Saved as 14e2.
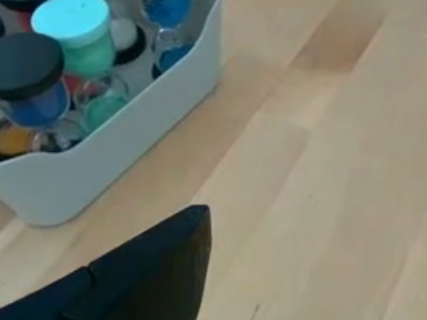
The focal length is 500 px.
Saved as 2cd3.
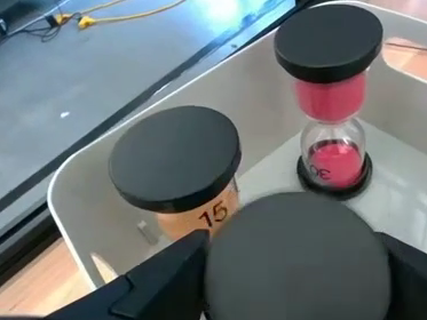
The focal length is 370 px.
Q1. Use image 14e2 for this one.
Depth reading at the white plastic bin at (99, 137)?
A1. approx. 310 millimetres

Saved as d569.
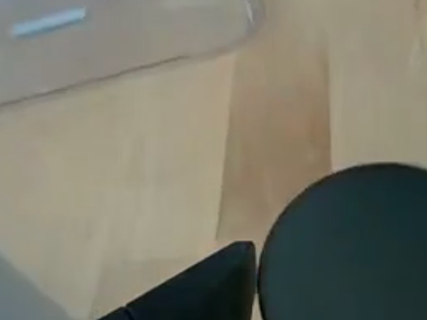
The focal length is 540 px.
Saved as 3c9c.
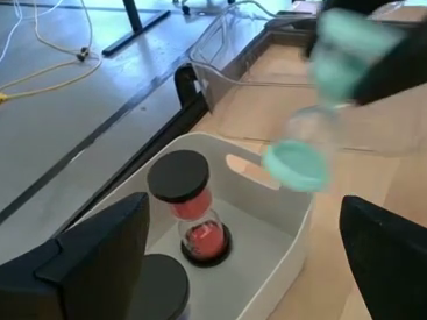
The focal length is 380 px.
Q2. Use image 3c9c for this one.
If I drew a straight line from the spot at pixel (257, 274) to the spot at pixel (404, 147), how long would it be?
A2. approx. 205 millimetres

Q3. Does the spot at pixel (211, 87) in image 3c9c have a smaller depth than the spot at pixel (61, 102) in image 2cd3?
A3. yes

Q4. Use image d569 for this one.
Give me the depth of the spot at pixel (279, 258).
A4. approx. 102 millimetres

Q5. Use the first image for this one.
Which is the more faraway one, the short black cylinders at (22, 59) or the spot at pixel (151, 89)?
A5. the spot at pixel (151, 89)

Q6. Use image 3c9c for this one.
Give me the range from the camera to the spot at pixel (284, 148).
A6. approx. 166 millimetres

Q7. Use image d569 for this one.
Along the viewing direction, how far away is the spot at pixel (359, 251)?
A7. approx. 98 millimetres

